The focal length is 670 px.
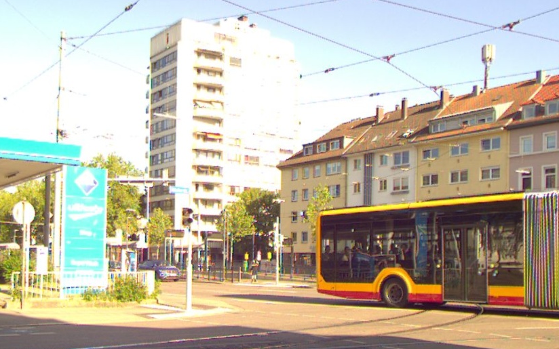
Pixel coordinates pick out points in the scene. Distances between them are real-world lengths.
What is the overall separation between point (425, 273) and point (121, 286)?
30.5 feet

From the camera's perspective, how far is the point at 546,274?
1847cm

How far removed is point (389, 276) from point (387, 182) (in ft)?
190

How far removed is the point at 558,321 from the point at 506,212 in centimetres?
435

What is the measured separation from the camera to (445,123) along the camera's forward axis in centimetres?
7431

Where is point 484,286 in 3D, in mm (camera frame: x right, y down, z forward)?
(5613, 3061, 19547)

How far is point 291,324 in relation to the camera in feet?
43.9

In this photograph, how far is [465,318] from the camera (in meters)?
16.1

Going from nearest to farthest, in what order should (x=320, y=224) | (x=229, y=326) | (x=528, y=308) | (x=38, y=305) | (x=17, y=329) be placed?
(x=17, y=329), (x=229, y=326), (x=38, y=305), (x=528, y=308), (x=320, y=224)

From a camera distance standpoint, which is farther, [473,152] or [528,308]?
[473,152]

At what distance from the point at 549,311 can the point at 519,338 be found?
23.5 ft

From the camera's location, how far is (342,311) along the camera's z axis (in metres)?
17.5

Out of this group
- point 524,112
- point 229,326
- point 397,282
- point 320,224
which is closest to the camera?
point 229,326

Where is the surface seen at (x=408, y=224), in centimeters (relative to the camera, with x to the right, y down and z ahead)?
(432, 171, 2388)

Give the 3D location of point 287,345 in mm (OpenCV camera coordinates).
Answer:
(120, 2544, 10224)

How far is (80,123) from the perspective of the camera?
98.4 ft

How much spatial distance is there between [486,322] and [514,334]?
210cm

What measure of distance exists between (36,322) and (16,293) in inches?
147

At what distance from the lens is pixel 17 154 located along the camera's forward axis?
22352 mm

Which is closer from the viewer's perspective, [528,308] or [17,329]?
[17,329]

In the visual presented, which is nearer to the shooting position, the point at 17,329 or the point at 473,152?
the point at 17,329

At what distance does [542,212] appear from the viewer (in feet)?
61.3

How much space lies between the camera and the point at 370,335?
11.8 meters
